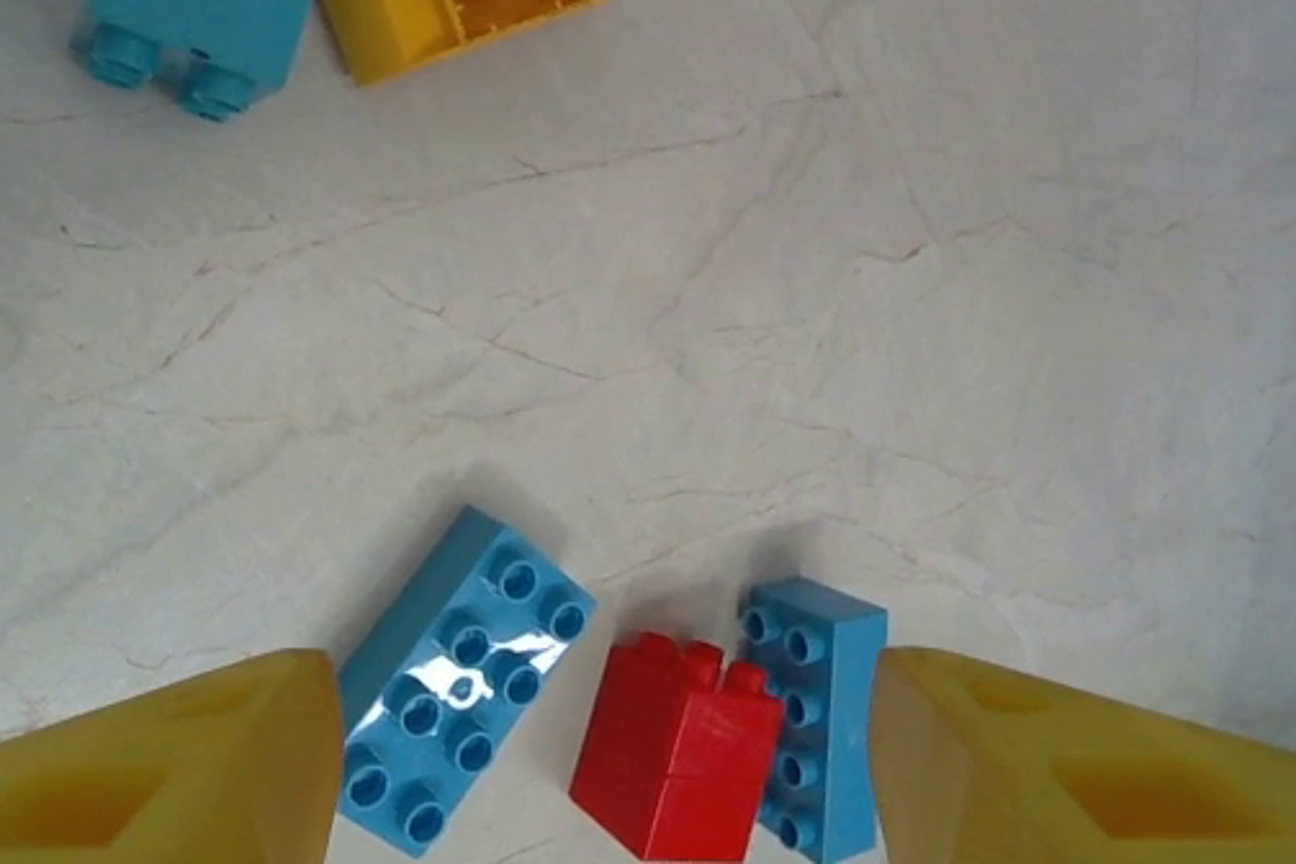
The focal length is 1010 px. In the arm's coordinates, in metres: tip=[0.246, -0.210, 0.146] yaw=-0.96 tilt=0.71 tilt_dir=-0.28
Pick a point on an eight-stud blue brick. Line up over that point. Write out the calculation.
Eight-stud blue brick: pixel (461, 713)
Going straight down, the gripper lands at: (237, 483)
Offset right in the picture ≈ 0.039 m
Offset up in the picture ≈ -0.048 m
Picture right, in the arm's axes = (cos(yaw), sin(yaw)) = (cos(-0.96), sin(-0.96)) = (0.574, -0.819)
Picture up, in the arm's axes = (-sin(yaw), cos(yaw)) = (0.819, 0.574)
Move = offset right × picture right + offset up × picture up = 0.039 × (0.574, -0.819) + (-0.048) × (0.819, 0.574) = (-0.017, -0.059) m
New position = tip + move = (0.246, -0.210) + (-0.017, -0.059) = (0.229, -0.269) m
Length of the move = √((-0.017)² + (-0.059)²) = 0.061 m
Lined up before the move (within 0.02 m)? 0.061 ≥ 0.02, so no
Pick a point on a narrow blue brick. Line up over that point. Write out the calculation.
Narrow blue brick: pixel (816, 718)
Going straight down, the gripper lands at: (237, 483)
Offset right in the picture ≈ 0.130 m
Offset up in the picture ≈ -0.068 m
Picture right, in the arm's axes = (cos(yaw), sin(yaw)) = (cos(-0.96), sin(-0.96)) = (0.574, -0.819)
Picture up, in the arm's axes = (-sin(yaw), cos(yaw)) = (0.819, 0.574)
Move = offset right × picture right + offset up × picture up = 0.130 × (0.574, -0.819) + (-0.068) × (0.819, 0.574) = (0.019, -0.146) m
New position = tip + move = (0.246, -0.210) + (0.019, -0.146) = (0.265, -0.356) m
Length of the move = √(0.019² + (-0.146)²) = 0.147 m
Lined up before the move (within 0.02 m)? 0.147 ≥ 0.02, so no
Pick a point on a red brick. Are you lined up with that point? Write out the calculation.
Red brick: pixel (675, 744)
Going straight down, the gripper lands at: (237, 483)
Offset right in the picture ≈ 0.085 m
Offset up in the picture ≈ -0.062 m
Picture right, in the arm's axes = (cos(yaw), sin(yaw)) = (cos(-0.96), sin(-0.96)) = (0.574, -0.819)
Picture up, in the arm's axes = (-sin(yaw), cos(yaw)) = (0.819, 0.574)
Move = offset right × picture right + offset up × picture up = 0.085 × (0.574, -0.819) + (-0.062) × (0.819, 0.574) = (-0.002, -0.105) m
New position = tip + move = (0.246, -0.210) + (-0.002, -0.105) = (0.244, -0.315) m
Length of the move = √((-0.002)² + (-0.105)²) = 0.105 m
Lined up (within 0.02 m)? 0.105 ≥ 0.02, so no
